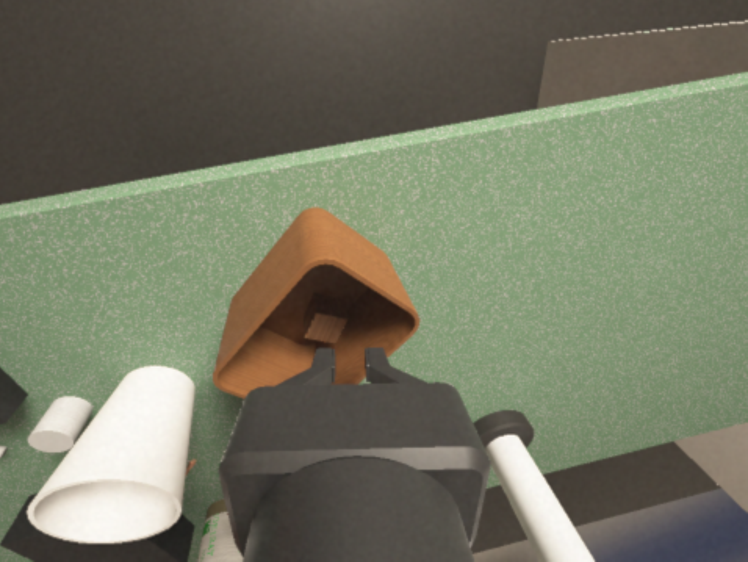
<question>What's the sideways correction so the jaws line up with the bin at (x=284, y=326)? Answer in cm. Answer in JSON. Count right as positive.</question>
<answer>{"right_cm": -5.4}</answer>
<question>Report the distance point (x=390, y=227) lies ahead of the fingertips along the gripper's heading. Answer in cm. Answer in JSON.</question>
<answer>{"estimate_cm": 8.3}</answer>
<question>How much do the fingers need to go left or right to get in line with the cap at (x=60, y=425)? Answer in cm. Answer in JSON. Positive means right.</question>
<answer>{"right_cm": -23.4}</answer>
